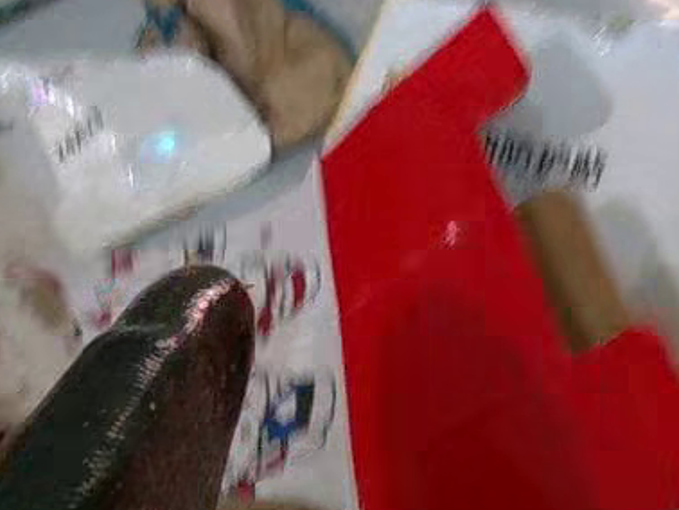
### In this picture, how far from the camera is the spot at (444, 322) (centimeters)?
Close to 12.9 cm.

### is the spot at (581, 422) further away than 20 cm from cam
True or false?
False.

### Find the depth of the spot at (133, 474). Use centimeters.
About 6.6 cm.

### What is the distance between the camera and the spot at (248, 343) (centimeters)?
Maybe 10.6 cm.

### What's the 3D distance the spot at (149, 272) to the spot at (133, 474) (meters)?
0.140 m or so.

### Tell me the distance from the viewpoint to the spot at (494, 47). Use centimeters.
Approximately 15.1 cm.

